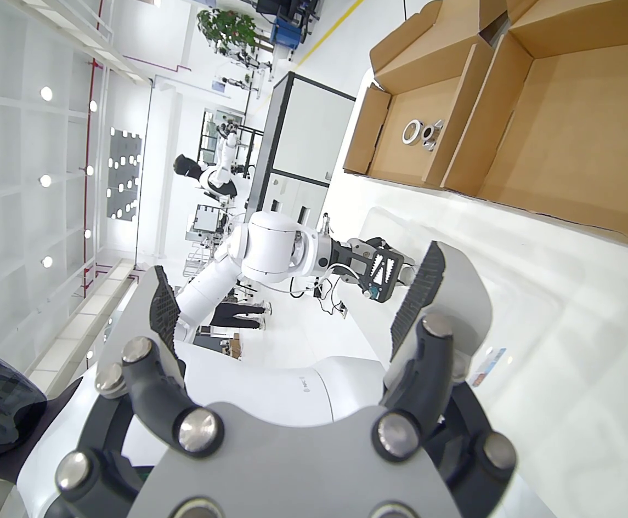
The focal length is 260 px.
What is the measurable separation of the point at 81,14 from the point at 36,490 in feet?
20.39

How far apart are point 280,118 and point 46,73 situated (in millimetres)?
5114

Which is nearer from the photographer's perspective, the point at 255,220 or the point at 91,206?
the point at 255,220

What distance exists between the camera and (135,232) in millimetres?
5678

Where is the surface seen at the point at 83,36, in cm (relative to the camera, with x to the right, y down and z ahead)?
(-350.5, -339.9, 346.3)

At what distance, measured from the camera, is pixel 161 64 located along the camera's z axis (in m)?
4.96

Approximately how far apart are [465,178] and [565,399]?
0.953 ft

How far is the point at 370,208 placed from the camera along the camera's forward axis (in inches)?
26.29

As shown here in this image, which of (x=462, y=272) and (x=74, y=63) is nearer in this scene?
(x=462, y=272)

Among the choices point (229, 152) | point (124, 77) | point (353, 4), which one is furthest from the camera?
point (124, 77)

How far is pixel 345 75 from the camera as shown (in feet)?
8.73

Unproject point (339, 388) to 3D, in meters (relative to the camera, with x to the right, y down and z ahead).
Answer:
(0.042, 0.241, 0.488)

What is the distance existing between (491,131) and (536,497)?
449mm

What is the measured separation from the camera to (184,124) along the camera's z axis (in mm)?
5328

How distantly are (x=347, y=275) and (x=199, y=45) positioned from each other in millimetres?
6614

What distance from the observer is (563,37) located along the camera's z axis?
279 millimetres

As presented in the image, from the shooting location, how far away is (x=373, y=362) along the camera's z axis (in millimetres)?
600

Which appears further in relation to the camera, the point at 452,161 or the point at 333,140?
the point at 333,140

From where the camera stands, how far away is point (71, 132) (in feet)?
14.03

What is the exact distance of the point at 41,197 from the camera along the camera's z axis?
12.691 ft

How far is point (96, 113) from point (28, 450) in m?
6.71

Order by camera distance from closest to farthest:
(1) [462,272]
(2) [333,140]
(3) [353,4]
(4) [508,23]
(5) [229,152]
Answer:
(1) [462,272], (4) [508,23], (2) [333,140], (5) [229,152], (3) [353,4]

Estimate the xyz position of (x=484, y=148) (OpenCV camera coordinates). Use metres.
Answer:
(0.240, -0.156, 0.371)
